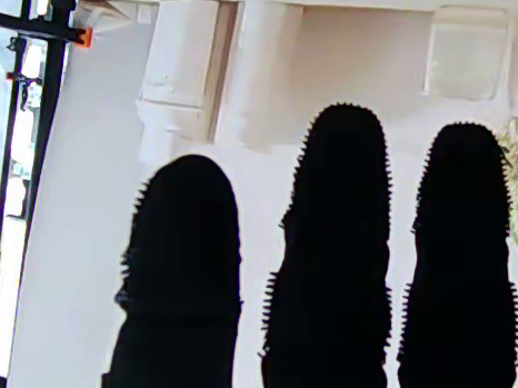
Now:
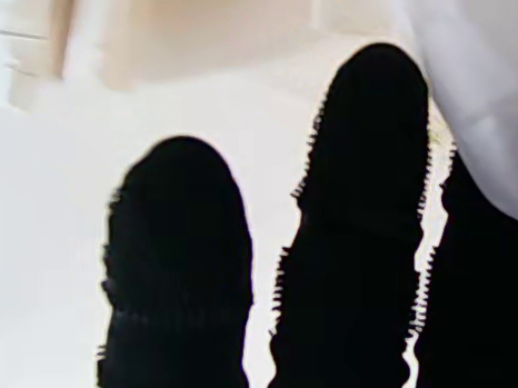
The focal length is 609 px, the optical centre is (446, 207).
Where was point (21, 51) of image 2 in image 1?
[181, 119]
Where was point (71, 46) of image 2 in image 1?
[221, 114]
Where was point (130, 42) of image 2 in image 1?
[268, 110]
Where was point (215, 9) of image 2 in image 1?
[340, 79]
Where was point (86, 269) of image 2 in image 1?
hidden
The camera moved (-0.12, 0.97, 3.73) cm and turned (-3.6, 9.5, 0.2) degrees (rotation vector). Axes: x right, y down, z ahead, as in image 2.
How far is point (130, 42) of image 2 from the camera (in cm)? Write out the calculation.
In image 1: (268, 110)
Lens distortion: small
With the camera's turn undone = (268, 110) rotated by (3.6, -9.5, -0.2) degrees = (148, 63)
Disparity in y = 63 − 42 = 21 px
Pixels from centre = 63 − 207 = -144 px
Depth = (focal length × move down − pixels from centre × move ahead) ÷ disparity = (609 × 0.97 − (-144) × 3.73) ÷ 21 = (590.73 − (-537.12)) ÷ 21 = 1127.85 ÷ 21 = 53.7 cm
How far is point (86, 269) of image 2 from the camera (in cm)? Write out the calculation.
In image 1: hidden, so can't triangulate
Estimated depth ≈ 54.3 cm
